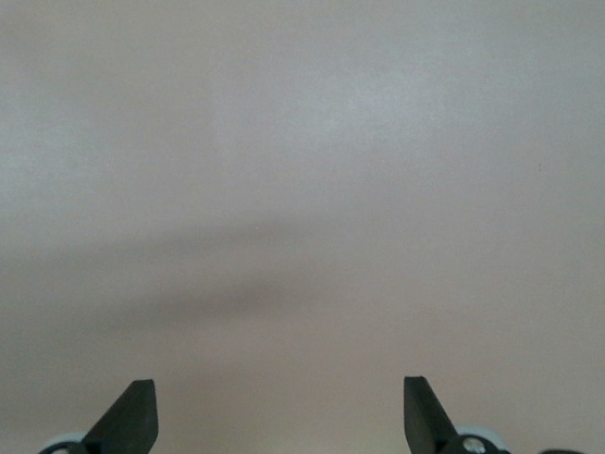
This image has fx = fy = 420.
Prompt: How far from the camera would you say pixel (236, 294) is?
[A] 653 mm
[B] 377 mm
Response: [A] 653 mm

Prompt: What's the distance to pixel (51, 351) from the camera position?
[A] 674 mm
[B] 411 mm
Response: [A] 674 mm

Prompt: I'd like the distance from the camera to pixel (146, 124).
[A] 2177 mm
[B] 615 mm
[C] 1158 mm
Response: [B] 615 mm

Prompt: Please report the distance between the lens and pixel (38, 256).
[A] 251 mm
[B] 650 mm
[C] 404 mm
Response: [B] 650 mm

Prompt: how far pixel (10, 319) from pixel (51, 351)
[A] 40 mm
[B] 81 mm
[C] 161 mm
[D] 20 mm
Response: [B] 81 mm

